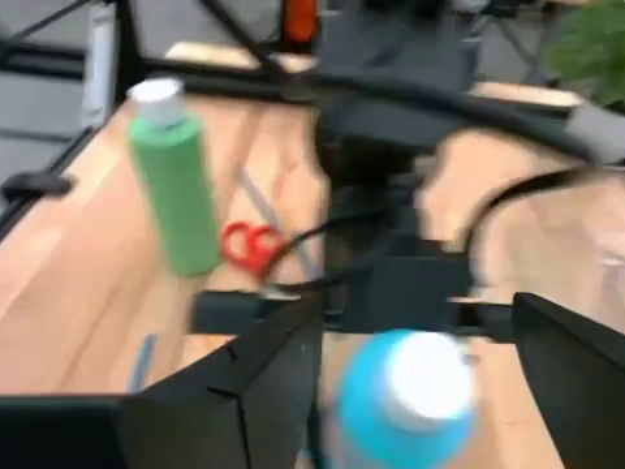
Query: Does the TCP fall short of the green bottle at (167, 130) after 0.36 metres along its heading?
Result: No.
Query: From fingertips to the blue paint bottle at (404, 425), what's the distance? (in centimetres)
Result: 4.2 centimetres.
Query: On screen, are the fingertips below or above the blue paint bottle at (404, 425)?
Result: Above.
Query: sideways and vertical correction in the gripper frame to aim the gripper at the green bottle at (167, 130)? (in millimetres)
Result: Left 154 millimetres, up 23 millimetres.
